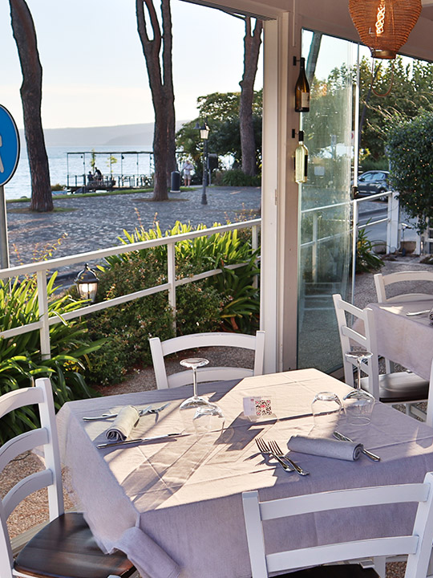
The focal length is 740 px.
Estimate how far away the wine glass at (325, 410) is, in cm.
259.4
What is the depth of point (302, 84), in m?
4.758
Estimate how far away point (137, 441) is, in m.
2.332
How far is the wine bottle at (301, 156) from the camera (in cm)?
482.8
